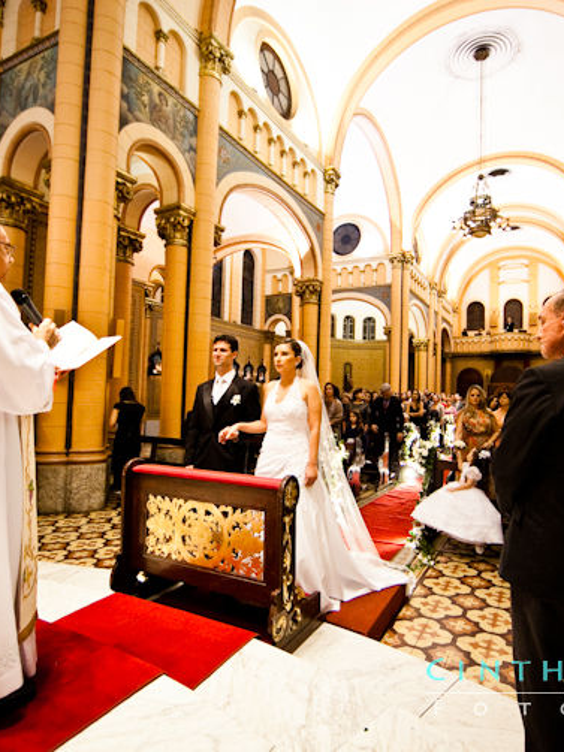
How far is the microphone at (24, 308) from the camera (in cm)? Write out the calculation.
Opposite edges: (17, 288), (36, 326)
True span parallel to the image plane ≈ 18.1 cm
Span in pixels = √((36 − 17)² + (326 − 288)²) = 42 px
Focal length ≈ 430 px
Distance = focal length × true span ÷ span in pixels = 430 × 18.1 ÷ 42 = 185.3 cm
